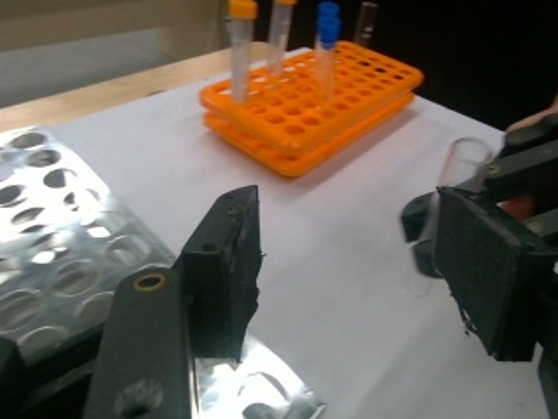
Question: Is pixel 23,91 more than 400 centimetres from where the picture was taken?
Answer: nope

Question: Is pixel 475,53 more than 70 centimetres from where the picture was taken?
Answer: yep

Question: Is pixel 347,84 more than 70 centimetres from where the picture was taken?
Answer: nope

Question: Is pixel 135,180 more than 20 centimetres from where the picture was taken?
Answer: yep

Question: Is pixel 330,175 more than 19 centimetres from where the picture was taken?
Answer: yep

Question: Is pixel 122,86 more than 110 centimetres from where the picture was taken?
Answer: nope

